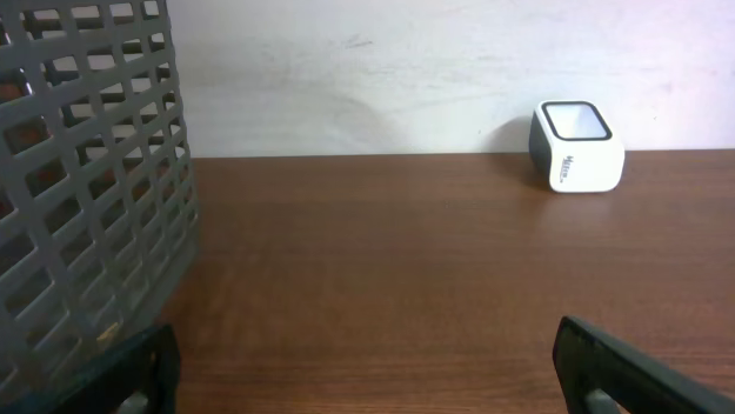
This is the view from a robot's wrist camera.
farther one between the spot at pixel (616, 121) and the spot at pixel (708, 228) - The spot at pixel (616, 121).
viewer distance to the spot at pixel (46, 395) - 0.064 meters.
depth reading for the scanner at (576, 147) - 0.470 meters.
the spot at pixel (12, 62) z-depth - 0.175 meters.
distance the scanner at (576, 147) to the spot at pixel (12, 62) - 0.516 meters.
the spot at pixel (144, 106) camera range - 0.280 meters.
